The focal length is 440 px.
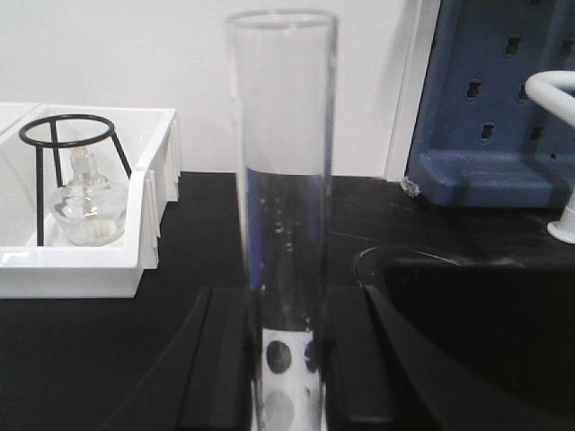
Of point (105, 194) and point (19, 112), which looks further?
point (19, 112)

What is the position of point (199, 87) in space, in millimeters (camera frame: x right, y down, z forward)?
(-115, -152, 592)

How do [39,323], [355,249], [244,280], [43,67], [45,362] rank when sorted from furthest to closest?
1. [43,67]
2. [355,249]
3. [244,280]
4. [39,323]
5. [45,362]

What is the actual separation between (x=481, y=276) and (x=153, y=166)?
0.363 metres

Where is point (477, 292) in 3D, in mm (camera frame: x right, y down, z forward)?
(212, 100, 500)

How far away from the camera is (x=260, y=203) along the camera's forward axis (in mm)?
94

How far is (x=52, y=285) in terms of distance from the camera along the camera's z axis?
398 millimetres

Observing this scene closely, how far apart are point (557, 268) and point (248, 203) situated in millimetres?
507

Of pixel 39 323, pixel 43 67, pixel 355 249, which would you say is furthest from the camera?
pixel 43 67

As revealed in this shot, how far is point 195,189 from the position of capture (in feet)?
1.984

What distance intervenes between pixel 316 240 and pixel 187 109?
54.4 cm

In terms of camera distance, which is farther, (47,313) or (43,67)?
(43,67)

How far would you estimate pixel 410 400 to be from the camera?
7.2 centimetres

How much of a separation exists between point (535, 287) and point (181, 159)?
1.544 feet

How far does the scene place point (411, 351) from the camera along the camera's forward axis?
8.3cm

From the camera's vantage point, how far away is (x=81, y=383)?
13.06 inches

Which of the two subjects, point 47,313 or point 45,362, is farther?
point 47,313

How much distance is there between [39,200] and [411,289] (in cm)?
38.4

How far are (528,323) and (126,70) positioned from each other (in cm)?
58.1

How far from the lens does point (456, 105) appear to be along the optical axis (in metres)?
0.589

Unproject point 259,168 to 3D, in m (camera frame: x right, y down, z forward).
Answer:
(-0.006, -0.007, 0.091)

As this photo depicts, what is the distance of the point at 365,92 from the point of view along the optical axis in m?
0.605

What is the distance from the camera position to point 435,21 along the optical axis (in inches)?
21.62
